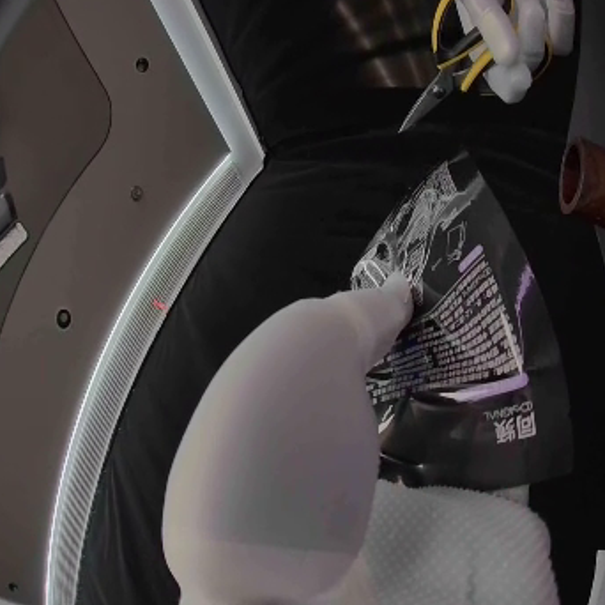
How far is the surface at [505, 122] from the surface at [163, 124] (centimeters)? A rough figure will do.
~164 cm

How far does the surface at [142, 223] lie from the point of view of this shot (centimeters)? A rough figure will do.
~111 cm

dist the surface at [310, 227] to the surface at [299, 260] (centimeters)? A rough figure will do.
~16 cm

What distance is the surface at [299, 260] from the camera at (centimeters)? A rough figure will do.
~96 cm

the depth at the surface at [163, 124] (centimeters)? A rough figure will do.
~108 cm

